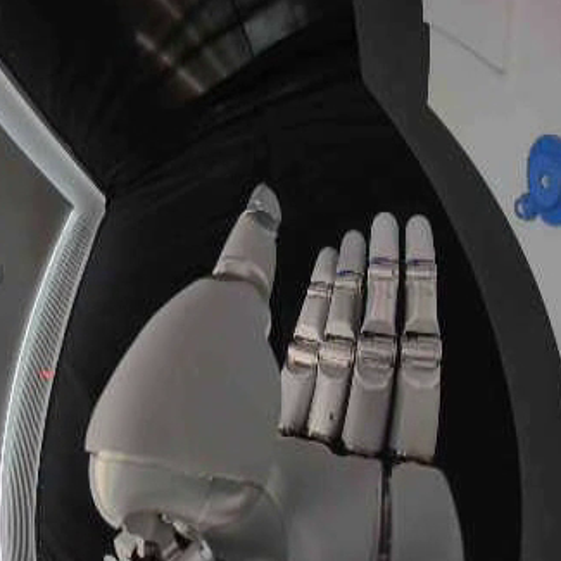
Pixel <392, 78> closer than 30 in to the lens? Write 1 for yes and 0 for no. 1
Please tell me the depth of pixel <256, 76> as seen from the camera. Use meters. ~1.115 m
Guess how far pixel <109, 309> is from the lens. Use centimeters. ~102.4 cm
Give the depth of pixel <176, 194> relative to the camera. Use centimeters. ~115.0 cm
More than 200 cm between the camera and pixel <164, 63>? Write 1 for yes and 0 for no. 0
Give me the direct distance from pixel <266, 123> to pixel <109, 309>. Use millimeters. ~1133 mm
